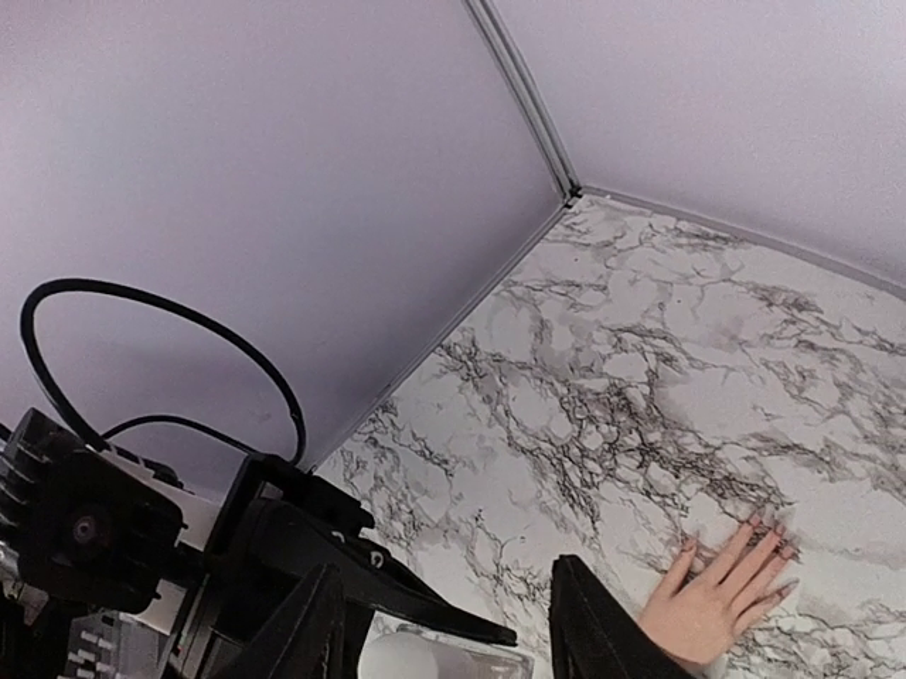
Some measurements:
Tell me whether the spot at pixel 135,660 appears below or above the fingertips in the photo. below
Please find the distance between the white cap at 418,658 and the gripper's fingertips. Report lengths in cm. 2.1
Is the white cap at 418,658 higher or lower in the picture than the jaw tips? lower
